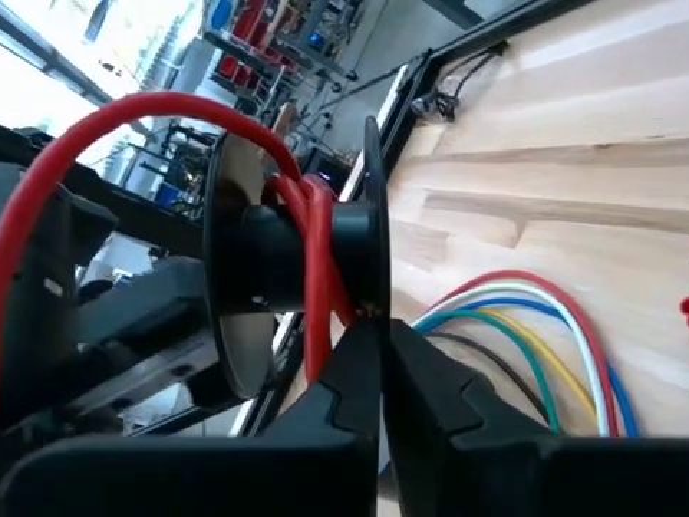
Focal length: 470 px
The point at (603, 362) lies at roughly 25.1 cm from the camera.
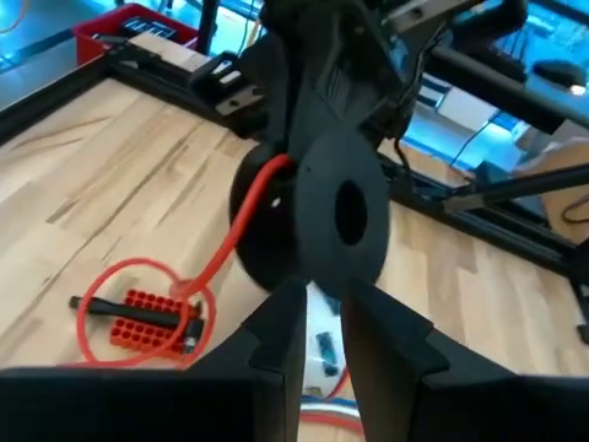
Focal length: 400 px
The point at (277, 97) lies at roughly 19.3 cm from the camera.
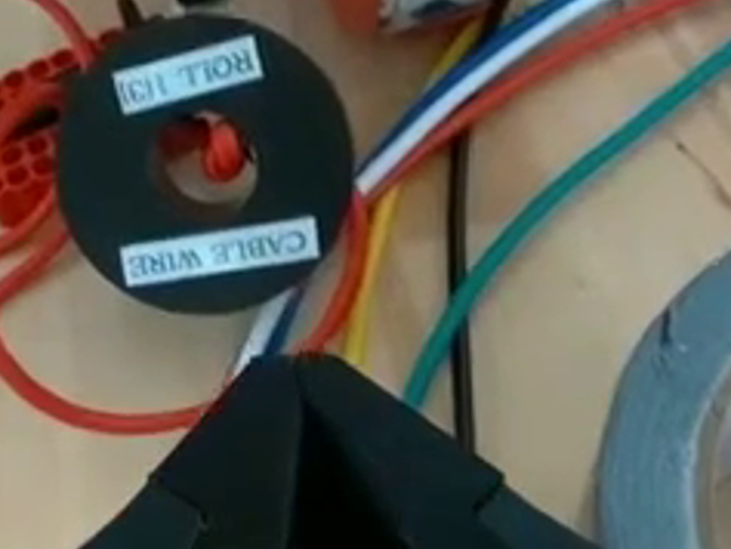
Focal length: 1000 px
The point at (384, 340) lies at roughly 24.7 cm from the camera.
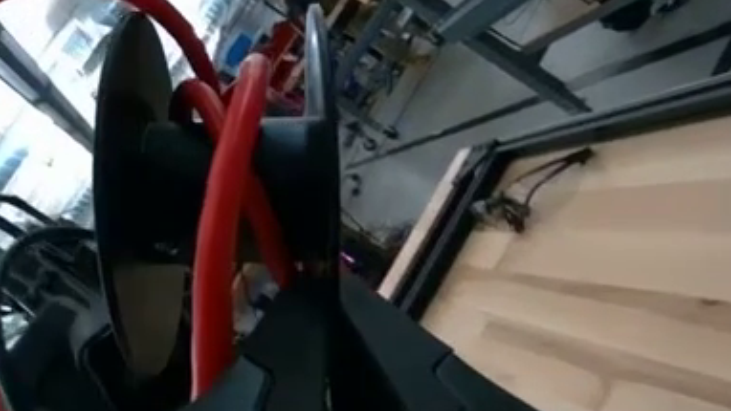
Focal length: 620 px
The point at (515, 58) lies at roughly 211.2 cm from the camera.
